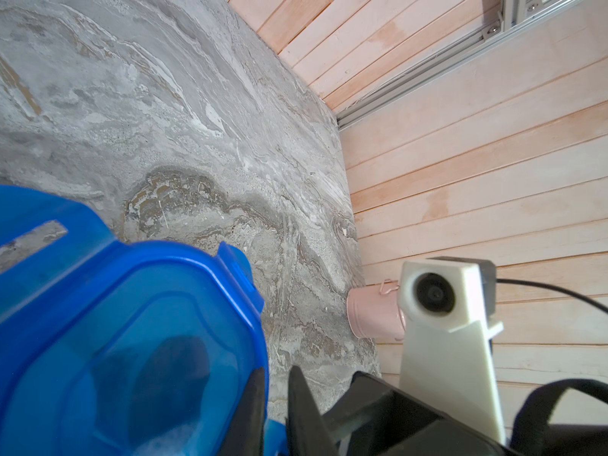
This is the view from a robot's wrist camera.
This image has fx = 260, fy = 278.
Prompt: Measure pixel 482,135 to pixel 170,129, straight line. Use inches.
Response: about 23.8 inches

Prompt: Determine the distance from pixel 53,92 to pixel 521,203. Use inches.
Response: about 27.4 inches

Prompt: Tell me which of pixel 53,92 and pixel 523,378 sits nearer to the lens.
Response: pixel 53,92

